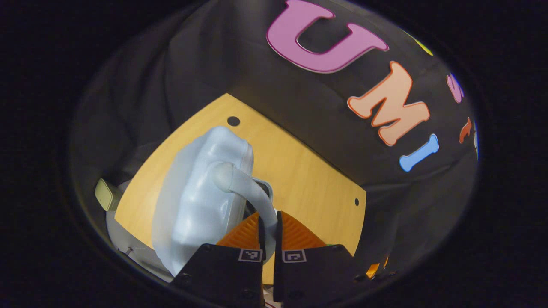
[request] How far away from the viewer does the surface at (315, 243) sit?
[A] 15.0 centimeters
[B] 7.6 centimeters
[C] 29.6 centimeters
[D] 3.8 centimeters
[reply] B
[request] What's the 3D distance the surface at (236, 246) to the surface at (238, 253)? (in centimeters)
[reply] 1.3 centimeters.
[request] What's the distance from my viewpoint to the surface at (211, 245)?
[A] 9.7 centimeters
[B] 6.3 centimeters
[C] 14.9 centimeters
[reply] B
[request] What is the depth value of the surface at (238, 253)?
[A] 13.0 centimeters
[B] 6.0 centimeters
[reply] B
[request] camera to the surface at (236, 246) distance pls
[A] 11.7 centimeters
[B] 7.2 centimeters
[reply] B
[request] Given 10 centimeters, is the surface at (321, 248) nearer the camera than that?
[A] Yes
[B] No
[reply] A
[request] In three-dimensional space, how far apart are the surface at (315, 243) and the surface at (211, 245)?
[A] 7.1 centimeters
[B] 12.9 centimeters
[C] 23.6 centimeters
[D] 3.9 centimeters
[reply] A
